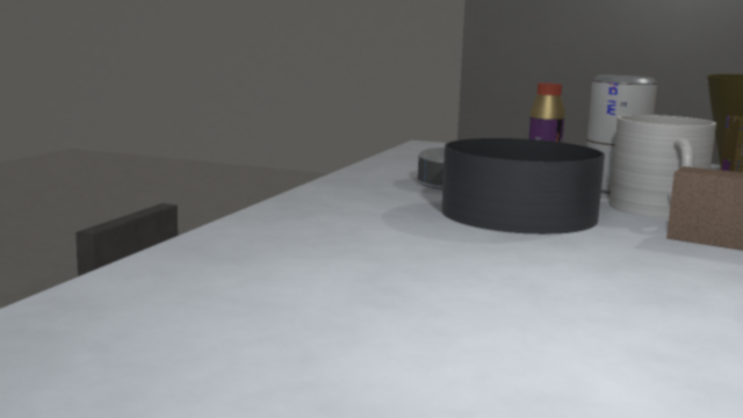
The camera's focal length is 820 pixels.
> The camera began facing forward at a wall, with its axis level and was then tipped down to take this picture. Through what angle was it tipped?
13°
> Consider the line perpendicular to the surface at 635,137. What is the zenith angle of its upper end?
90°
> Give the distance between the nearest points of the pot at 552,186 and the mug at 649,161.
3.5 cm
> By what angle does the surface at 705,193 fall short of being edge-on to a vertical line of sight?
0°
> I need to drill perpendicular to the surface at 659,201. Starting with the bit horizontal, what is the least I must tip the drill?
0°
